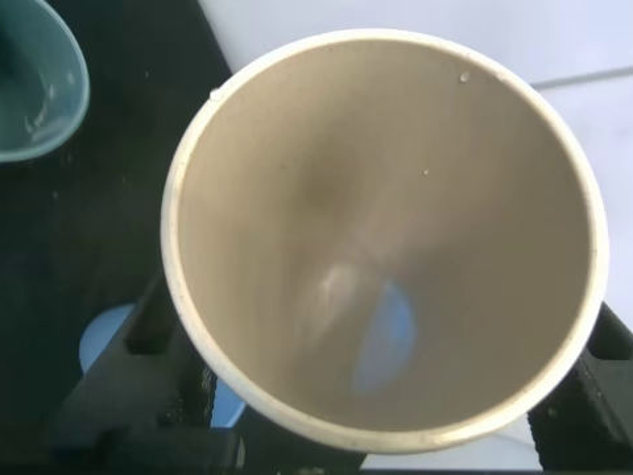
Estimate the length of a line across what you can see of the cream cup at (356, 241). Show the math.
True span ≈ 7.5 cm
Endpoints: (161, 241), (607, 241)
Span in pixels = 607 - 161 = 446 px
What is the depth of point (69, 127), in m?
0.176
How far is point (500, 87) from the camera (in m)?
0.085
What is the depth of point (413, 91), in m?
0.096
